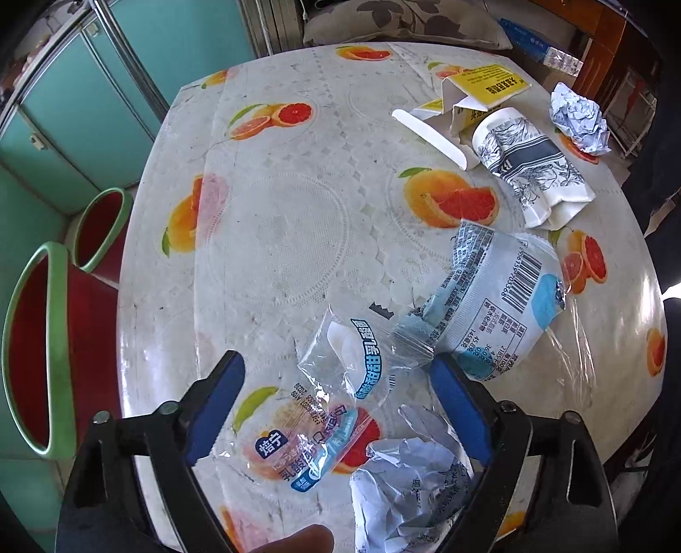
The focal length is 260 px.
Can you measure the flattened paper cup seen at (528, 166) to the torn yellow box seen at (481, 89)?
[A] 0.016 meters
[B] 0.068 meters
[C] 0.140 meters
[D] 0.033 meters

B

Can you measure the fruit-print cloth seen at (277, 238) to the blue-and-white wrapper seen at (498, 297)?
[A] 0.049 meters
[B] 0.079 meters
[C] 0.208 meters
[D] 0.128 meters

D

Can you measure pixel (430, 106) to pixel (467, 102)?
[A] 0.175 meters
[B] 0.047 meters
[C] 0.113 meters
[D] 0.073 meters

B

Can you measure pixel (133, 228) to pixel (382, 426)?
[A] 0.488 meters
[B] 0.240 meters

B

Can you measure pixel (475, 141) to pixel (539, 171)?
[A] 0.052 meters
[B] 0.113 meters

A

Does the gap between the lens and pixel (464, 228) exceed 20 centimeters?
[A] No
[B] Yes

A

